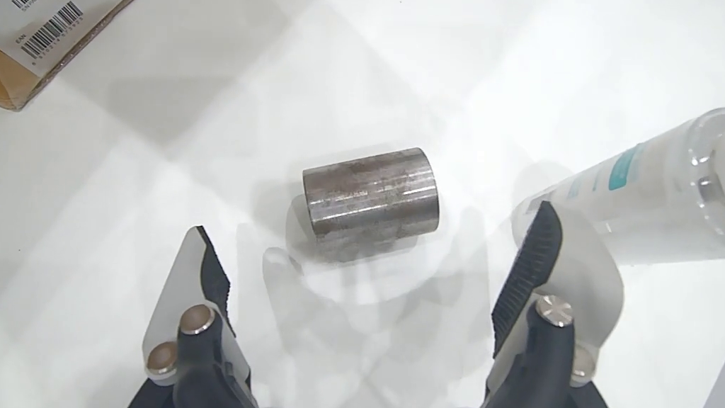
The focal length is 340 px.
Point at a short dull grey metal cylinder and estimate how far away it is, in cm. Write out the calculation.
Position in the image: (372, 209)
Endpoints: (309, 213), (436, 187)
Apparent span = √((436 - 309)² + (213 - 187)²) = 130 px
True span ≈ 4.2 cm
Distance from the camera = focal length × true span / apparent span = 340 × 4.2 / 130 = 11.0 cm
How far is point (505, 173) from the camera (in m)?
0.170
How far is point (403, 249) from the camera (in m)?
0.160
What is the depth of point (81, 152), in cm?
16.0
